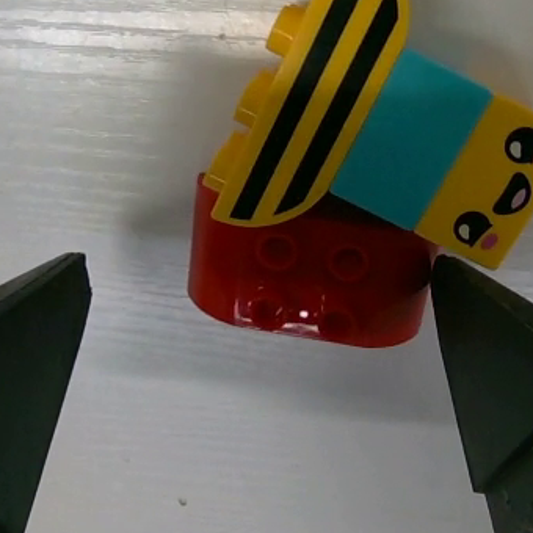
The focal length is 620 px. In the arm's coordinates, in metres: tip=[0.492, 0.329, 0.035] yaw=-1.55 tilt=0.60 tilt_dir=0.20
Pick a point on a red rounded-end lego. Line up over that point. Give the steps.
Red rounded-end lego: pixel (336, 275)
Where the gripper would land: (257, 270)
Error right in the image: about 0.019 m
Error up in the image: about 0.004 m
Image right, in the arm's axes = (cos(yaw), sin(yaw)) = (cos(-1.55), sin(-1.55)) = (0.021, -1.000)
Image up, in the arm's axes = (-sin(yaw), cos(yaw)) = (1.000, 0.021)
Move = error right * image right + error up * image up = 0.019 * (0.021, -1.000) + 0.004 * (1.000, 0.021) = (0.004, -0.019) m
Target = tip + move = (0.492, 0.329) + (0.004, -0.019) = (0.496, 0.310) m
Length of the move = sqrt(0.004^2 + (-0.019)^2) = 0.019 m
Lined up before moving (within 0.02 m)? 0.019 < 0.02, so yes
